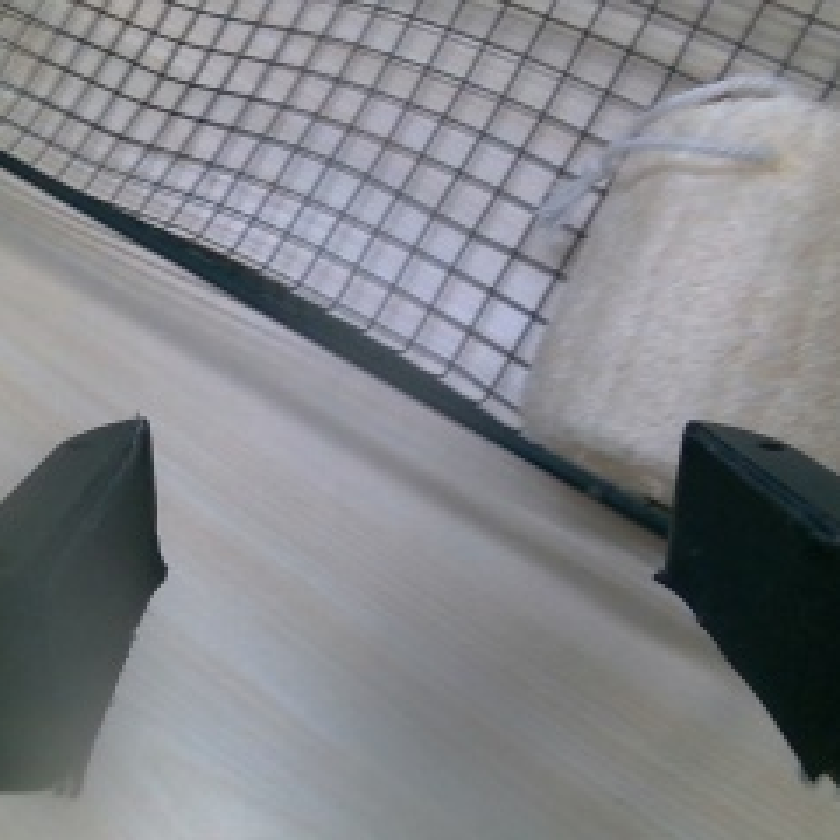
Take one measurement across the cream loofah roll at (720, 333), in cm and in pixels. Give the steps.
Real span ≈ 8.0 cm
Opposite edges: (658, 499), (808, 100)
Span in pixels = √((808 - 658)² + (499 - 100)²) = 426 px
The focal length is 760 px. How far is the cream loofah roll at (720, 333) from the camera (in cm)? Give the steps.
Distance from the camera = focal length × real span / span in pixels = 760 × 8.0 / 426 = 14.3 cm
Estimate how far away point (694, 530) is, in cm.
9.2
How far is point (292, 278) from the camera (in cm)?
23.4
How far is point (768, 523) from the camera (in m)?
0.08
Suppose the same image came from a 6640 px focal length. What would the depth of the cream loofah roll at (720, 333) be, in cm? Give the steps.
Distance from the camera = focal length × real span / span in pixels = 6640 × 8.0 / 426 = 124.7 cm
